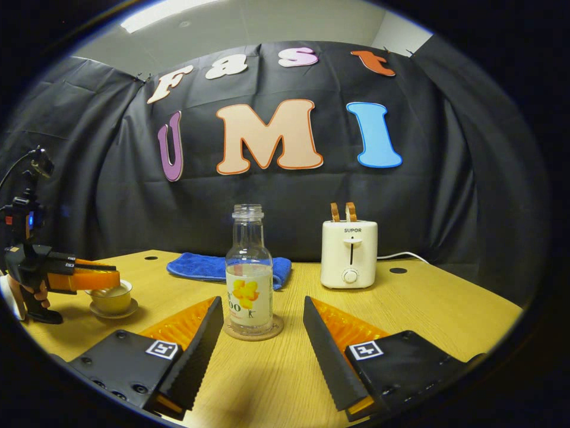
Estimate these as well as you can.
(1) Of pixel (267, 226) and pixel (326, 295), which sits deeper in the scene?
Solution: pixel (267, 226)
(2) what is distance of pixel (406, 156) to the camera
Solution: Estimated at 526 millimeters.
(3) What is the depth value of pixel (317, 236)?
Solution: Around 611 millimeters.
(4) Is the separation between pixel (308, 280) and the camera under 350 millimeters?
Solution: No.
(5) Is pixel (300, 337) further back in the scene than pixel (286, 219)?
Solution: No.
(6) What's the 3D distance pixel (286, 219) to pixel (267, 226)?
Solution: About 72 millimeters, straight-line.
